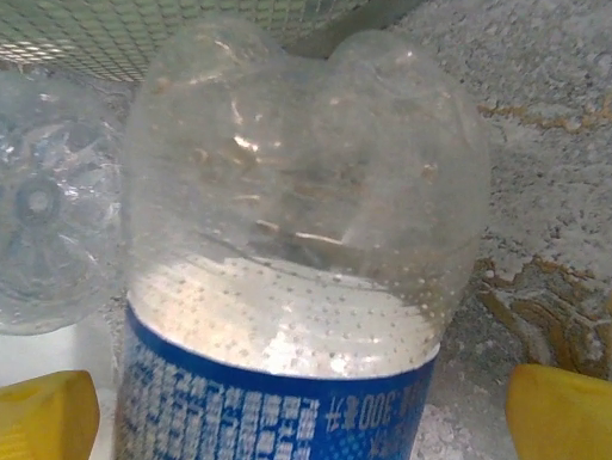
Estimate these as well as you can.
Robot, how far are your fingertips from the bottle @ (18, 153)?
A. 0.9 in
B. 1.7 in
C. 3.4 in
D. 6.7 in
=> C. 3.4 in
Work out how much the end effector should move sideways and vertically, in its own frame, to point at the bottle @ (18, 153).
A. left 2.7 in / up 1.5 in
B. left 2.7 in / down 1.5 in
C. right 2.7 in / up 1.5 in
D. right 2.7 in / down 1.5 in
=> A. left 2.7 in / up 1.5 in
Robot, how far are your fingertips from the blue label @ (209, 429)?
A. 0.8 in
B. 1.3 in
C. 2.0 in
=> B. 1.3 in
